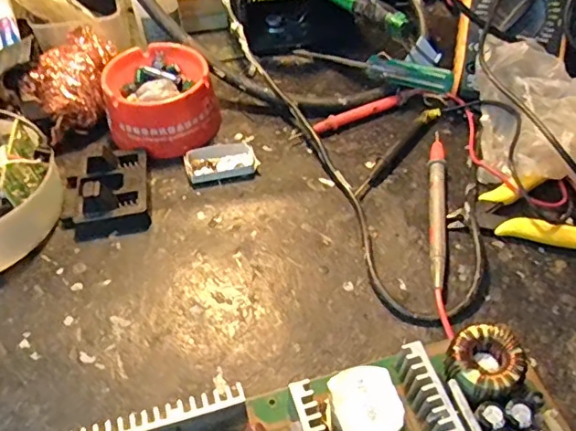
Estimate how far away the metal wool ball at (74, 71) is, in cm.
40.9
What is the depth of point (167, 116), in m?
0.389
